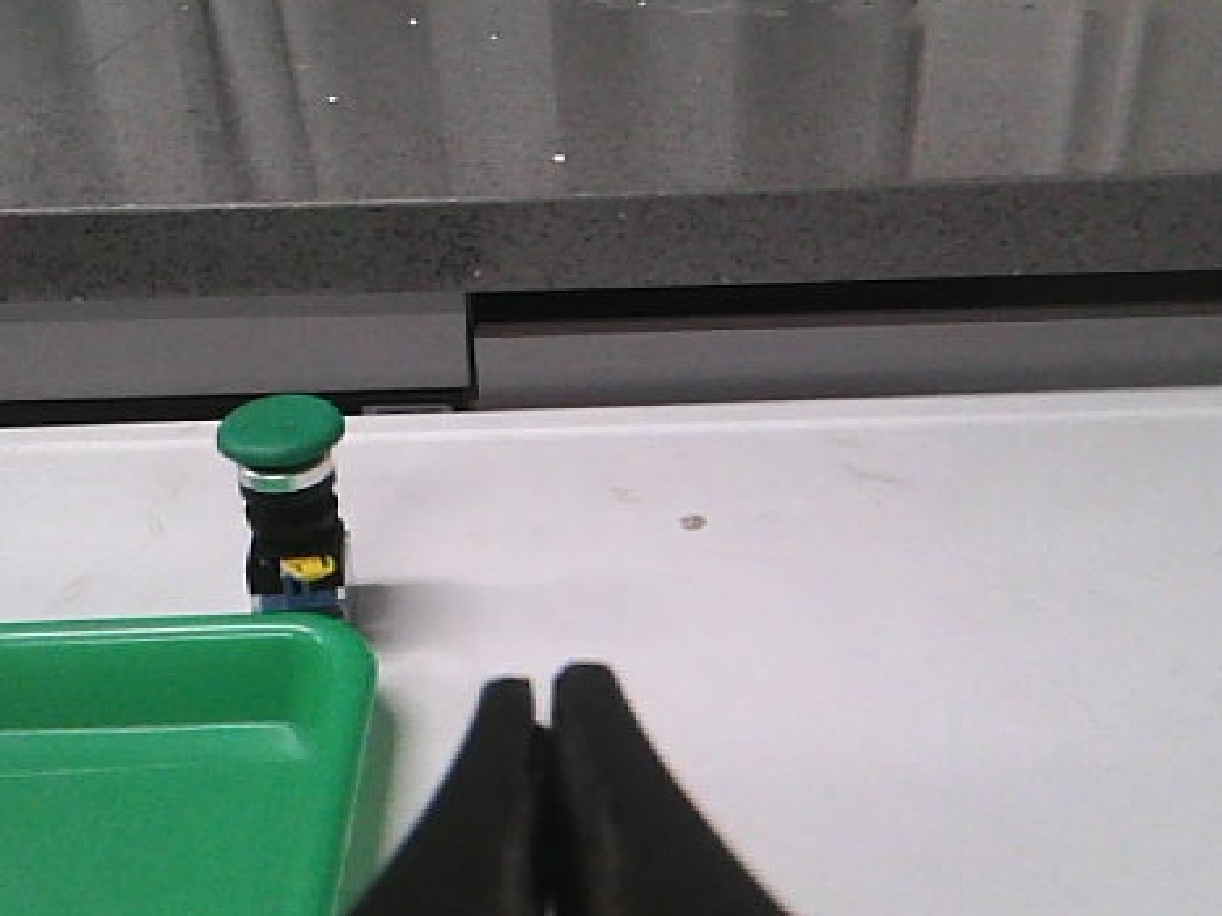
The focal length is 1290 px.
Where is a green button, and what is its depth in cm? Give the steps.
Position in the image: (278, 433)
Edges: (218, 433), (341, 433)
Span in the image = 341 - 218 = 123 px
Actual span ≈ 3.7 cm
Depth = focal length * actual span / span in the image = 1290 * 3.7 / 123 = 38.8 cm
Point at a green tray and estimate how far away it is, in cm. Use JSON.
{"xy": [40, 846], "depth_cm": 34.9}
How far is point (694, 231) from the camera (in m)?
0.51
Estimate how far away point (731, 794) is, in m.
0.36
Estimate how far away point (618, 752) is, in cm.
9.6
